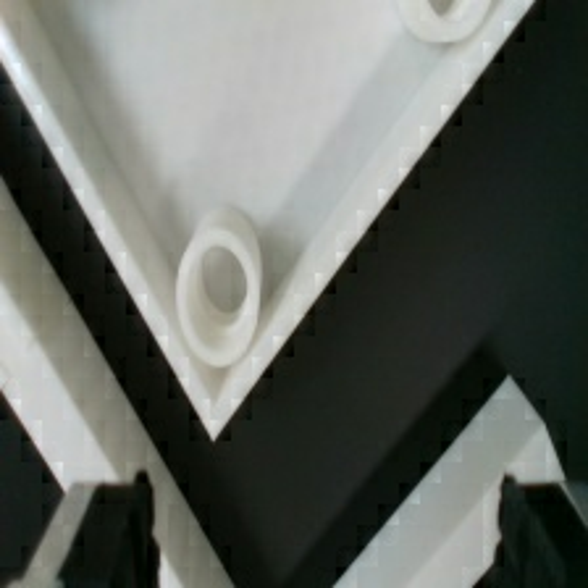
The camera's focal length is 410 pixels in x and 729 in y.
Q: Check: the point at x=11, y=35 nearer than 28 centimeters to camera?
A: yes
